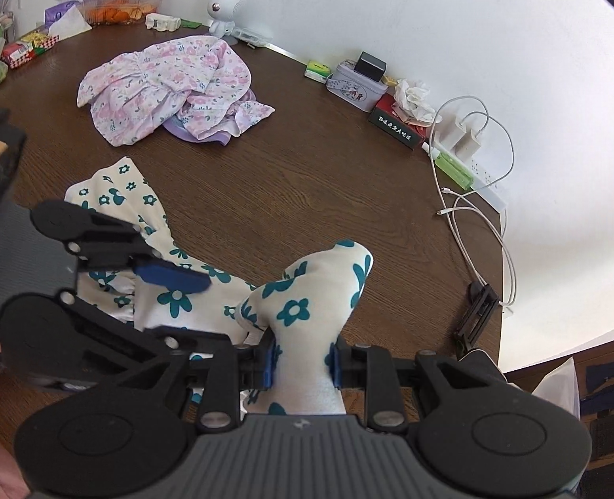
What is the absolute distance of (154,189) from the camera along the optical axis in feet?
0.98

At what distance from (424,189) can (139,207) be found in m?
0.43

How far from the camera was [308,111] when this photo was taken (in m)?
0.47

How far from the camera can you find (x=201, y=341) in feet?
0.54

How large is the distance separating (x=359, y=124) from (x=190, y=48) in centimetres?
32.8

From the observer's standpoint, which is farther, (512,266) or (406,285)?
(512,266)

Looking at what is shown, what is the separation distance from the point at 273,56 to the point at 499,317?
2.226 feet

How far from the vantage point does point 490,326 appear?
14.93 inches

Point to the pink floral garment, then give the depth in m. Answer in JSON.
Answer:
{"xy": [165, 84], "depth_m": 0.321}

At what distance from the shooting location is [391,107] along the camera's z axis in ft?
1.73

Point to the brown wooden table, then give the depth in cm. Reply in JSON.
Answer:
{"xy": [304, 183], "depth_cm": 37.9}

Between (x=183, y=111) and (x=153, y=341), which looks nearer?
(x=153, y=341)

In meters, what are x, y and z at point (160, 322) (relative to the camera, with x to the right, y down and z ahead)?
(-0.114, 0.056, 0.205)

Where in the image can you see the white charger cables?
(472, 208)

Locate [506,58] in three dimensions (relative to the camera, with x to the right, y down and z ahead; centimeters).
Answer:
(38.0, -37.1, 37.9)

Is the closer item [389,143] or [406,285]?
[406,285]

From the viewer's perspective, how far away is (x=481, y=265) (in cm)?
43.8

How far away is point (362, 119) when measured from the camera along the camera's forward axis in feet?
1.71

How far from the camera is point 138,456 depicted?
1.49 inches

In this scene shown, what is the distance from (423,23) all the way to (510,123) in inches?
10.52
